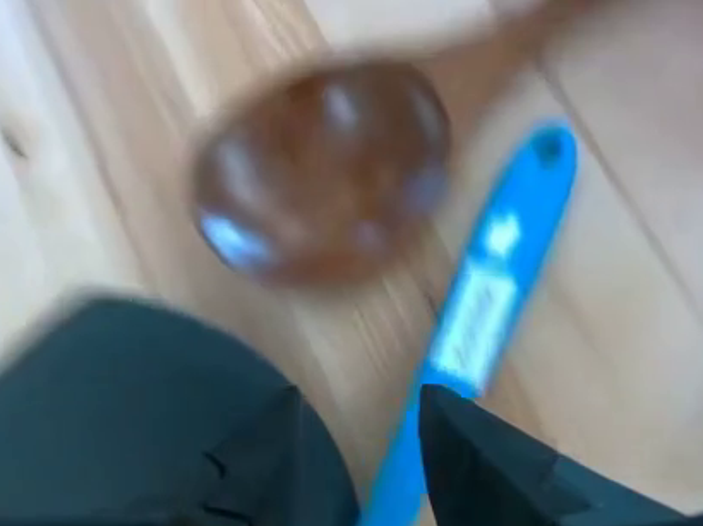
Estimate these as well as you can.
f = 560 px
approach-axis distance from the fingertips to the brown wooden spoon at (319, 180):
33 millimeters
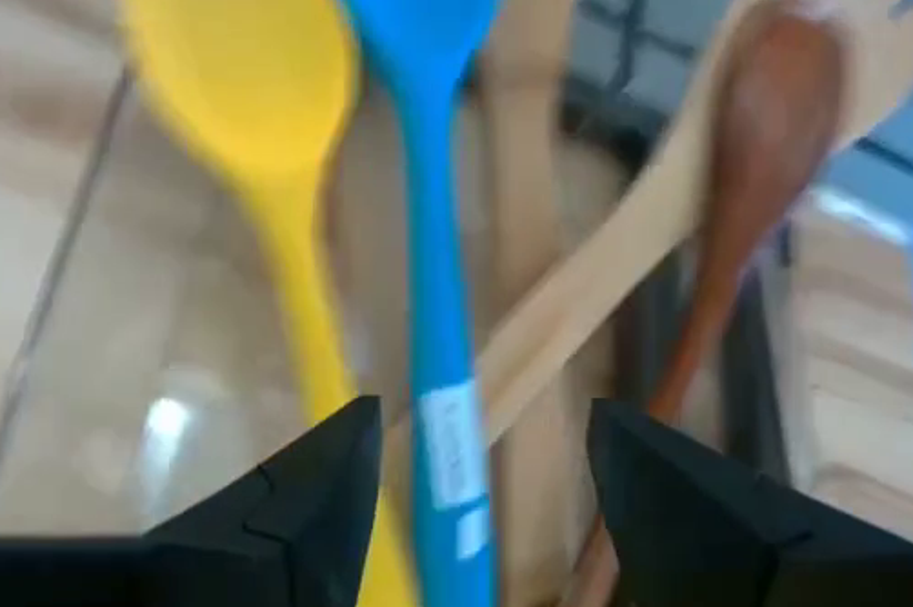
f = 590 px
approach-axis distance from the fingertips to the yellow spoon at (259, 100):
34 millimeters
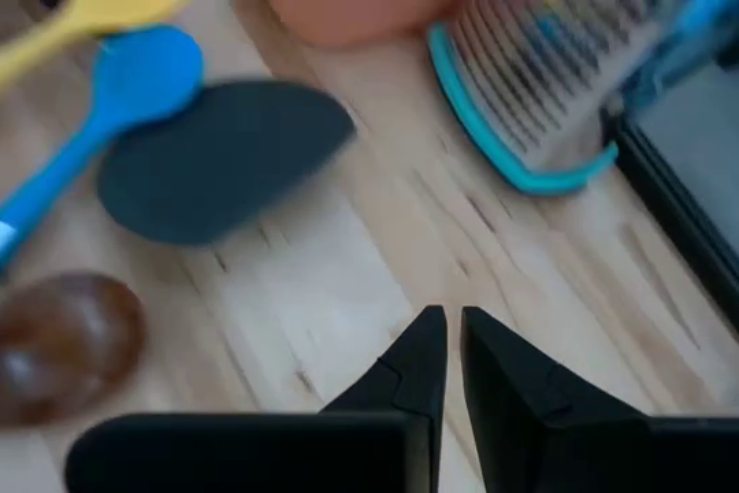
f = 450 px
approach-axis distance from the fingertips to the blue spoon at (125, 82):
150 millimeters
